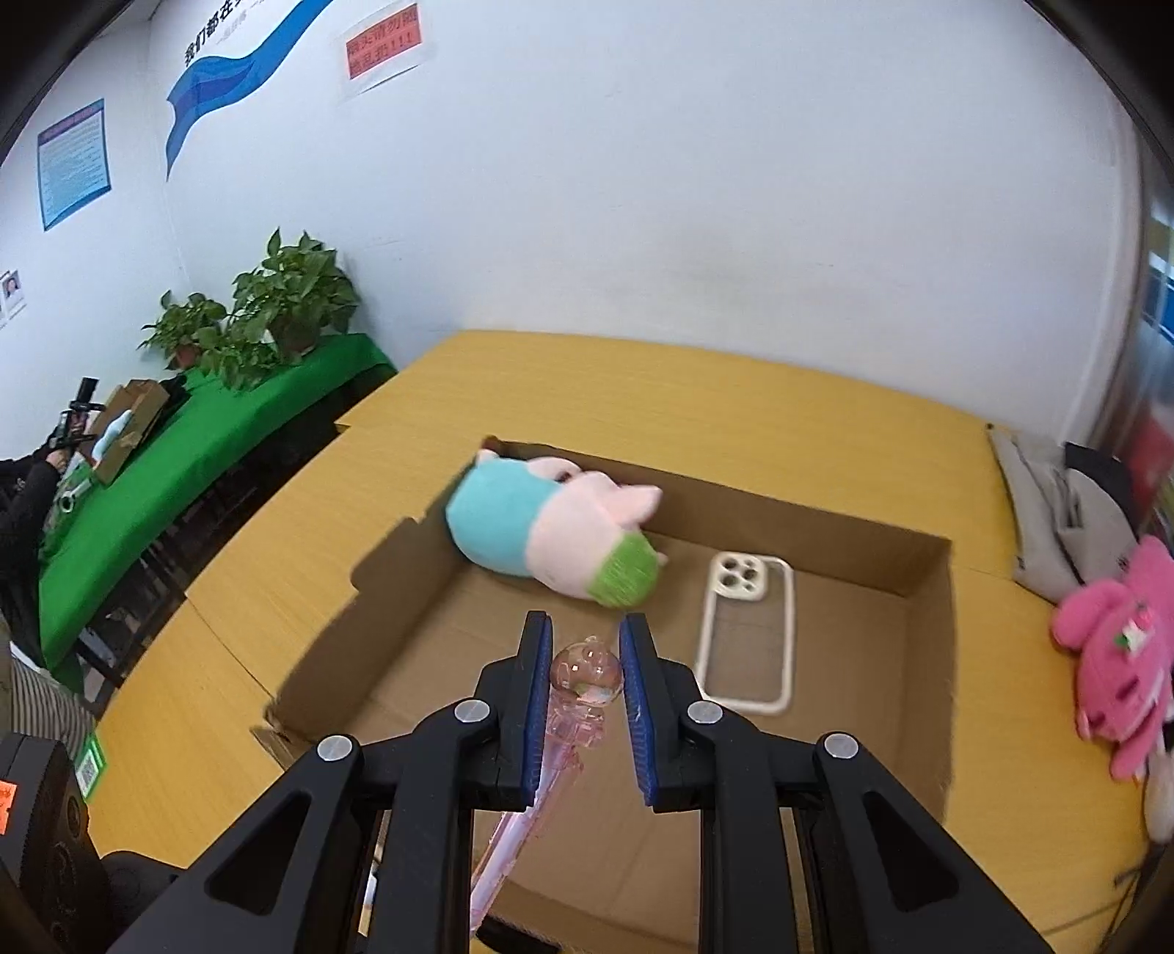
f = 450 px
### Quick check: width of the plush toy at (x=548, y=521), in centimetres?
10 centimetres

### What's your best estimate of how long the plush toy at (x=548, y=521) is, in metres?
0.18 metres

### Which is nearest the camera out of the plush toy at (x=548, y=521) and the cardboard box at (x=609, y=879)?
The cardboard box

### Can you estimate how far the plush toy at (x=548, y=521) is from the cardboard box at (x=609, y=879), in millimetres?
268 millimetres

